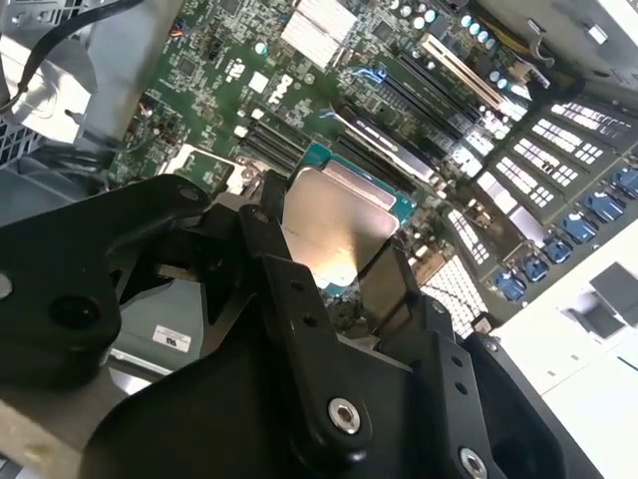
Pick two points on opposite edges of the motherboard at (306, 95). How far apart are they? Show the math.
Real span ≈ 29.2 cm
Endpoints: (147, 90), (497, 103)
Apparent span = sqrt((497 - 147)^2 + (103 - 90)^2) = 350 px
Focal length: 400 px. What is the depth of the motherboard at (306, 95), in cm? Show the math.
Depth = focal length * real span / apparent span = 400 * 29.2 / 350 = 33.4 cm
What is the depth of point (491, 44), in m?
0.31
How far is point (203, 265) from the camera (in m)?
0.10
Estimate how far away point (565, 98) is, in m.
0.29
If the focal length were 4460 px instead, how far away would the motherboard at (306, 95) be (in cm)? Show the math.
Depth = focal length * real span / apparent span = 4460 * 29.2 / 350 = 372.1 cm
